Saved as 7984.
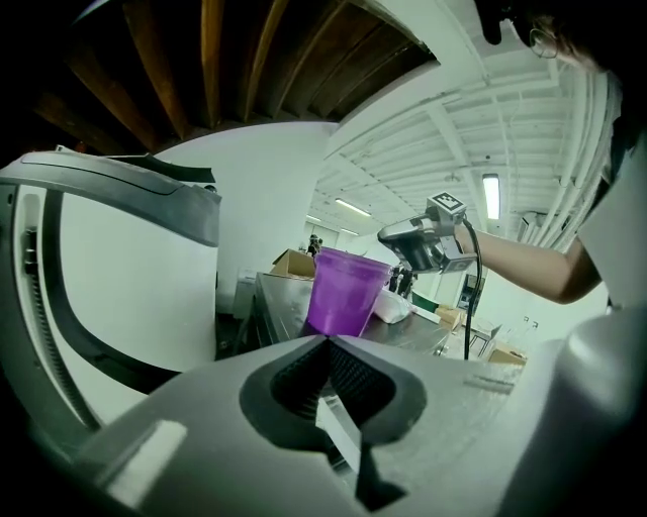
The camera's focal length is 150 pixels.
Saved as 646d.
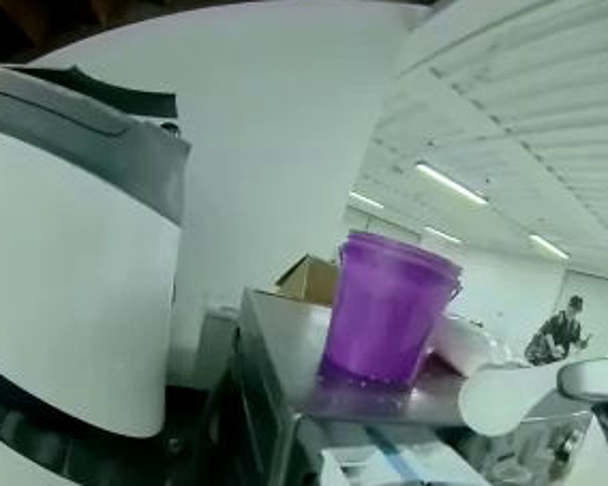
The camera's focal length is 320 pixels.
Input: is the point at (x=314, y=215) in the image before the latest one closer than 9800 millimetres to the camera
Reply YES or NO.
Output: YES
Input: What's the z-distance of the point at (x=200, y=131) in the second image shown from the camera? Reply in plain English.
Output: Depth: 1528 millimetres.
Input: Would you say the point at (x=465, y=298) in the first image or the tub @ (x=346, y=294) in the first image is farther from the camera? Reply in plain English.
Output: That would be the point at (x=465, y=298) in the first image.
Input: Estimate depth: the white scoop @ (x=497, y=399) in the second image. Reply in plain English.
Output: The white scoop @ (x=497, y=399) in the second image sits about 162 millimetres away.
